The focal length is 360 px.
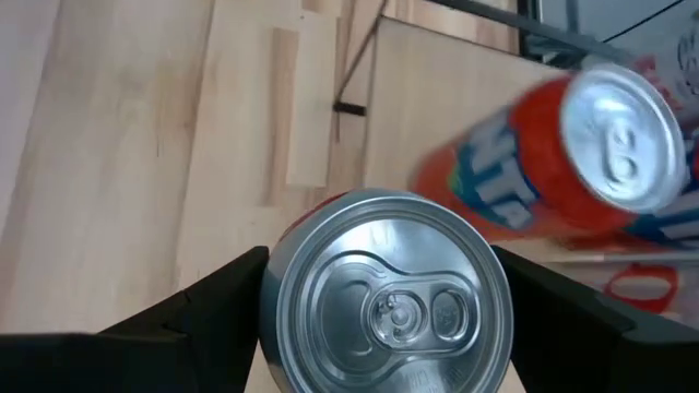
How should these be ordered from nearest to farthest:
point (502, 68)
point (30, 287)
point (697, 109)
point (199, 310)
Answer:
1. point (199, 310)
2. point (697, 109)
3. point (502, 68)
4. point (30, 287)

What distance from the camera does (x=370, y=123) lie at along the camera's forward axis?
0.239 metres

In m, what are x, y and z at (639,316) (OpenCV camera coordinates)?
(0.052, 0.021, 0.063)

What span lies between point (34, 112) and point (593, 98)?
0.422 meters

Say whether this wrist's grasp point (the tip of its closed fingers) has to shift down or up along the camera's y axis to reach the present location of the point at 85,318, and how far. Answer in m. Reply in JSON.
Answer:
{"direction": "down", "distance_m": 0.084}

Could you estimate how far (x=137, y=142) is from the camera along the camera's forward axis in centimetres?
33.6

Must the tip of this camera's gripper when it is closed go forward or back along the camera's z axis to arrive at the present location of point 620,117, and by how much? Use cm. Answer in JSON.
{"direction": "forward", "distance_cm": 1.9}

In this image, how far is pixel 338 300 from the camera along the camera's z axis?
3.10 inches

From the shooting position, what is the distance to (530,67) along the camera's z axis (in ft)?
0.920

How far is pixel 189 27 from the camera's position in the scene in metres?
0.367

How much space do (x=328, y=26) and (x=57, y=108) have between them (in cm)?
28.3

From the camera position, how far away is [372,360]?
0.077 meters

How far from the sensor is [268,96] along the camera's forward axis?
37.5 centimetres

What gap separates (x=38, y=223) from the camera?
305 millimetres

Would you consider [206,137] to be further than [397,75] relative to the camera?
Yes

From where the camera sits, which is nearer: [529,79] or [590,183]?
[590,183]

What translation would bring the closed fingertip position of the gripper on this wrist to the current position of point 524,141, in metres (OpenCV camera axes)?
(0.054, -0.040, 0.019)

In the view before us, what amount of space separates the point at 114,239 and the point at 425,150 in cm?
28.2

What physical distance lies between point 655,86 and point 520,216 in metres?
0.130

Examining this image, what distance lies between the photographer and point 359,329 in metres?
0.078

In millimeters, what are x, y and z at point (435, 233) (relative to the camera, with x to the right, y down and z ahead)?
(21, 8, 85)

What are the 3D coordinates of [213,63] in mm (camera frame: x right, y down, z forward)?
(-139, -141, 366)

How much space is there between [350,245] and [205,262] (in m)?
0.288

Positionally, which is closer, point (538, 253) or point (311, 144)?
point (538, 253)

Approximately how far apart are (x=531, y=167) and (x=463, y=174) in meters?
0.039

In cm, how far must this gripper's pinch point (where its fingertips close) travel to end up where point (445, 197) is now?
8.5

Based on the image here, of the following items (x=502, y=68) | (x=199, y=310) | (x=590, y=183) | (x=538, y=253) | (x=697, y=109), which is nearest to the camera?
(x=199, y=310)
